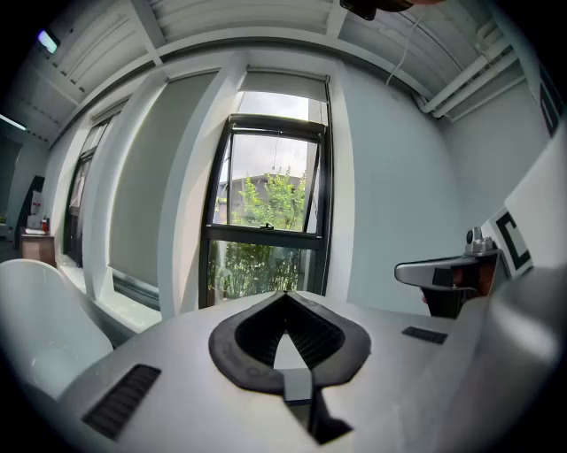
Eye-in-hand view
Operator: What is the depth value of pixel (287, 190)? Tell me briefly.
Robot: 1014 millimeters from the camera.
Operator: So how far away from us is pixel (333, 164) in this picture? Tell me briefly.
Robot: Pixel (333, 164) sits about 809 millimeters away.
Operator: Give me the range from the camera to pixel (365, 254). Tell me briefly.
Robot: Close to 547 millimeters.
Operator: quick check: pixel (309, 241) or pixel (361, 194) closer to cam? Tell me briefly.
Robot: Pixel (361, 194).
